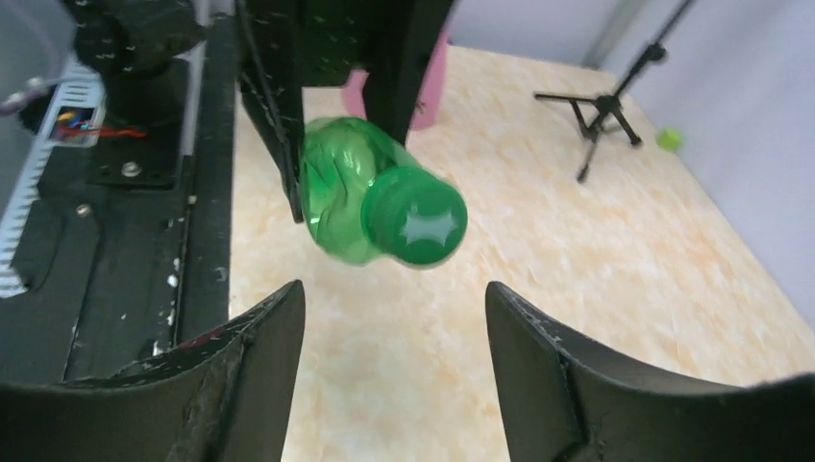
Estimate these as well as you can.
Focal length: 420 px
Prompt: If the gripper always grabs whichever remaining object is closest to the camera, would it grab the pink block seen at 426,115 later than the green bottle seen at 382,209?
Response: yes

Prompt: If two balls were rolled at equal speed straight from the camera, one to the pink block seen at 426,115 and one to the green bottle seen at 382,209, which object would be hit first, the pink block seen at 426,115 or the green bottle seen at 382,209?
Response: the green bottle

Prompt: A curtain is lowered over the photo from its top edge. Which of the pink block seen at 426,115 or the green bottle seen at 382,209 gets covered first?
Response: the pink block

